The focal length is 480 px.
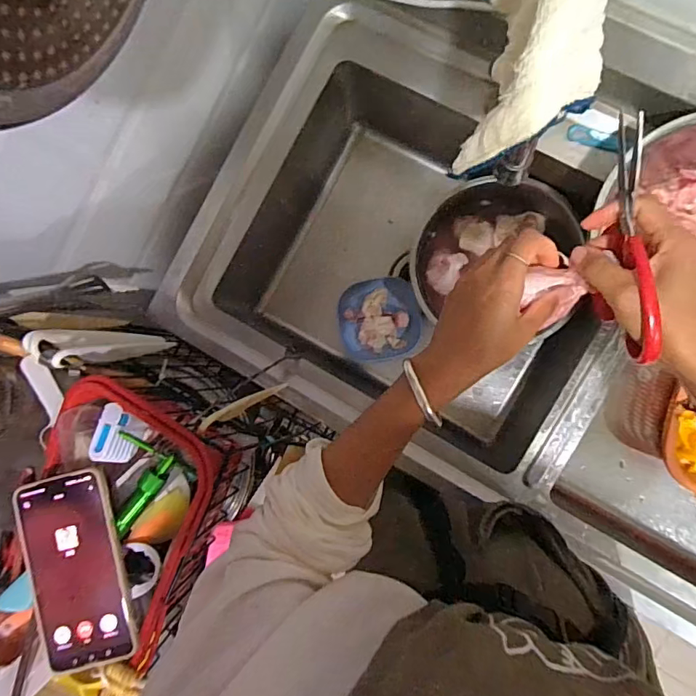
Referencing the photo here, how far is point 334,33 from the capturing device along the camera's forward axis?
688 mm

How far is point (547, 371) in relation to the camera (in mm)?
817

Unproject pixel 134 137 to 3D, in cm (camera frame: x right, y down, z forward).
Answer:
(-27.5, -27.3, 62.3)

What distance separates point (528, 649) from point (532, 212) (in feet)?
2.291

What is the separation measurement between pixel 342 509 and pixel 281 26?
0.782 m

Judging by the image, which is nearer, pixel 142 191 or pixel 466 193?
pixel 142 191

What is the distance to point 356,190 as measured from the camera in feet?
2.839

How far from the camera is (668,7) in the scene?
511 millimetres

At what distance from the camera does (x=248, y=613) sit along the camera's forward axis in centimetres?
31.5

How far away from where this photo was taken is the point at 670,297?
12.31 inches

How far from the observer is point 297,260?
2.903 ft

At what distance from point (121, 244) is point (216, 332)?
0.189 metres

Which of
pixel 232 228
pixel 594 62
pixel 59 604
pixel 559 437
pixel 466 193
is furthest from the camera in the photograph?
pixel 466 193

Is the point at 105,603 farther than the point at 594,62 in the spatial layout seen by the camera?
Yes

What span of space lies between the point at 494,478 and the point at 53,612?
1.695 ft

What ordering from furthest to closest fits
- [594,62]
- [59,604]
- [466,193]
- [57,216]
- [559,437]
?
[466,193]
[559,437]
[57,216]
[59,604]
[594,62]

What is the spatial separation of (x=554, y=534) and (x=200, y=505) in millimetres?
382

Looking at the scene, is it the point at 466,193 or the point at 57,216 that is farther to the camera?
the point at 466,193

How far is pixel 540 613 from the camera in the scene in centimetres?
42.0

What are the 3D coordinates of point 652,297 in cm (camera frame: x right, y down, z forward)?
(19.6, -3.2, 31.0)

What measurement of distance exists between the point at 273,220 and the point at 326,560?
567 millimetres

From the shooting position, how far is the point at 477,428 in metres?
0.852

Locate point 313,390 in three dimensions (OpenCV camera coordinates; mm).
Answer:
(-50, 62, 706)
